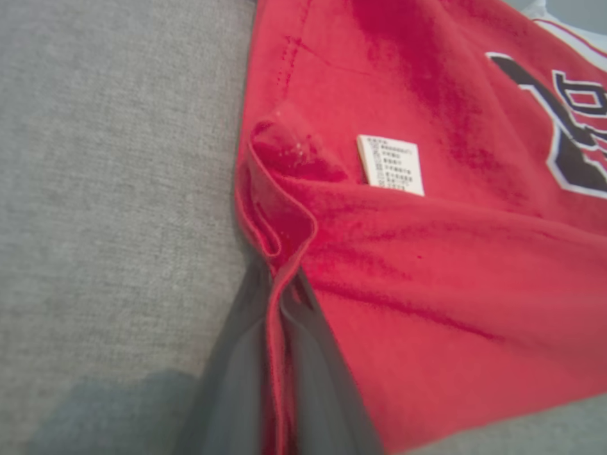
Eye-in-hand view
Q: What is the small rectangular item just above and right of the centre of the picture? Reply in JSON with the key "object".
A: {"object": "white label"}
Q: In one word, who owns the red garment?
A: Unknown
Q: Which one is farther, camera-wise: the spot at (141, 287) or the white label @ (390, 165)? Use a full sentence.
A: Between the spot at (141, 287) and the white label @ (390, 165), the more distant from the lens is the white label @ (390, 165).
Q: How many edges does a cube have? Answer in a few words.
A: Twelve edges
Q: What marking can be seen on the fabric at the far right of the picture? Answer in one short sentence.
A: It has bold black lettering or shapes outlined in white.
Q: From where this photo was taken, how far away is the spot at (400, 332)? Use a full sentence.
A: The spot at (400, 332) appears at a camera distance of 0.097 meters.
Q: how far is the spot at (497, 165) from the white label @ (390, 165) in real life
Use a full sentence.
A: The distance separating the white label @ (390, 165) and the spot at (497, 165) is roughly 0.048 meters.
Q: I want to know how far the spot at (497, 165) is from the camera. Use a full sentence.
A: Along the camera's viewing axis, the spot at (497, 165) is 0.131 meters out.
